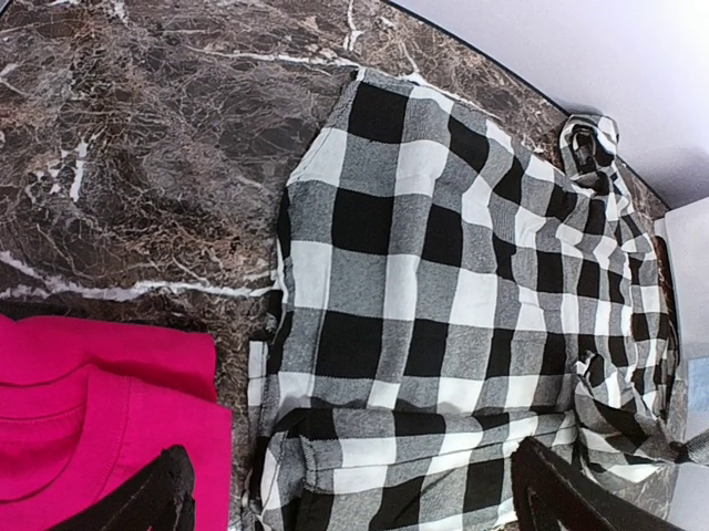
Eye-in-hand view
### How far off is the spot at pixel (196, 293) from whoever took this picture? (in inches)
8 inches

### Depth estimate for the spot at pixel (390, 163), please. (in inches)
10 inches

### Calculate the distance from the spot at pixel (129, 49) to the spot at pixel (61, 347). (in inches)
8 inches

